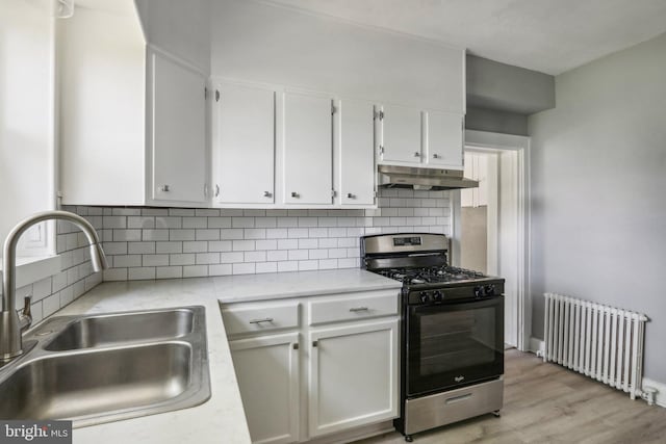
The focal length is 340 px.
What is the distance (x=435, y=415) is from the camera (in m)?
2.17

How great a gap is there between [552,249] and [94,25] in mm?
3757

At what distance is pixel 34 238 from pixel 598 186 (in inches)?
148

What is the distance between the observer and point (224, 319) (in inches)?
69.5

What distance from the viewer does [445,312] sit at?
216cm

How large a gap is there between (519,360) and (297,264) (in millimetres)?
2400

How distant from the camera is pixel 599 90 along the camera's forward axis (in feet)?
9.43

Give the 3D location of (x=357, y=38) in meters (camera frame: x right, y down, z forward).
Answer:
(0.17, -1.24, 2.33)

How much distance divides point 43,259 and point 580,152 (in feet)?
12.3

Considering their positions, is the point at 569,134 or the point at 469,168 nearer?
the point at 569,134

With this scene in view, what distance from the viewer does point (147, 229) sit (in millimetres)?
2191

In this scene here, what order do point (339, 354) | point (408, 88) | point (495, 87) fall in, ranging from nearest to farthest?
point (339, 354) → point (408, 88) → point (495, 87)

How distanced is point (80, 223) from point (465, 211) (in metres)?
4.35

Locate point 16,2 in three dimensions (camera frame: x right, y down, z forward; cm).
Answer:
(-130, -90, 142)

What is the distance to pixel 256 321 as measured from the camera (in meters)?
1.83

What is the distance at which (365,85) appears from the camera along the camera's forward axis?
93.0 inches

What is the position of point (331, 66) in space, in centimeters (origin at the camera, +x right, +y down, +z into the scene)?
(-1, -102, 226)

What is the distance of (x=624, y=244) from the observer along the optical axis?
2680 millimetres

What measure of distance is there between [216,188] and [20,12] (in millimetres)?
1091

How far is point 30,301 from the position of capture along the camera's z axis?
1229mm

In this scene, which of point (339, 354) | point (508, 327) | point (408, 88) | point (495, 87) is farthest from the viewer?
point (508, 327)

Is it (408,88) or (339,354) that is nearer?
(339,354)

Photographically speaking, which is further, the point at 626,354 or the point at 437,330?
the point at 626,354
